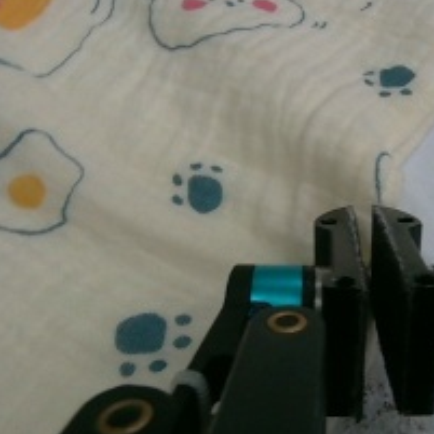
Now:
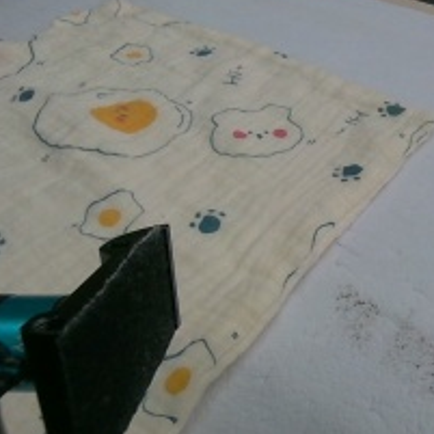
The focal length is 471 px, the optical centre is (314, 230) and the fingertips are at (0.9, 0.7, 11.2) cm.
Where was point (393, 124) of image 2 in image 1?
out of view
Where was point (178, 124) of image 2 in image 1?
[92, 7]
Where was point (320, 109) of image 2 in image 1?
out of view
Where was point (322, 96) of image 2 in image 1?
out of view
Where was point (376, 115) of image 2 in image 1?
out of view
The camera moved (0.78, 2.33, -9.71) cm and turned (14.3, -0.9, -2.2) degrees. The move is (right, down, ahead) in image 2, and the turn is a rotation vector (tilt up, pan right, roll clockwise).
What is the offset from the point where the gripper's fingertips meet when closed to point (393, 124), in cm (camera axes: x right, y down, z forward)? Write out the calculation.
Match in image 1: out of view, so can't triangulate
Depth ~ 27.8 cm
Right of the camera = (x - centre x) * depth / focal length = (393 - 314) * 27.8 / 471 = 4.7 cm
Down from the camera = (y - centre y) * depth / focal length = (124 - 230) * 27.8 / 471 = -6.3 cm
From the fingertips = (right, down, depth) - fingertips = (4.7, -6.3, 27.8) - (0.9, 0.7, 11.2) = (3.8, -7.0, 16.6) cm
Between the fingers? no
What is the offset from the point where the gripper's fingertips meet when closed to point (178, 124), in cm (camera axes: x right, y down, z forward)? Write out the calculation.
Match in image 1: (92, 7)
Lens distortion: small
With the camera's turn undone = (92, 7) rotated by (-14.3, 0.9, 2.2) degrees = (124, 132)
Shift in x = 124 - 178 = -54 px
Pixels from centre = 124 - 314 = -190 px
Depth = (focal length * move right - pixels from centre * move ahead) / shift = (471 * 0.78 - (-190) * (-9.71)) / (-54) = (367.38 - 1844.9) / (-54) = -1477.52 / (-54) = 27.4 cm
Right of the camera = (x - centre x) * depth / focal length = (178 - 314) * 27.4 / 471 = -7.9 cm
Down from the camera = (y - centre y) * depth / focal length = (124 - 230) * 27.4 / 471 = -6.2 cm
From the fingertips = (right, down, depth) - fingertips = (-7.9, -6.2, 27.4) - (0.9, 0.7, 11.2) = (-8.8, -6.9, 16.2) cm
Between the fingers? no
